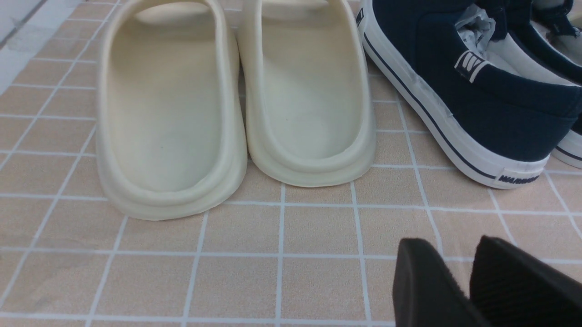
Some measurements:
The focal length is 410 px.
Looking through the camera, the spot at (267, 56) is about 428 millimetres away.
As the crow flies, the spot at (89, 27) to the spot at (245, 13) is 261 millimetres.
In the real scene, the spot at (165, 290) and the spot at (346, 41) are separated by 280 millimetres, point to point.
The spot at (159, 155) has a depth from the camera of 346 millimetres.
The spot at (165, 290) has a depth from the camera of 277 millimetres.
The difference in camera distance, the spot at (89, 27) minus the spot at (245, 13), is 137 millimetres.
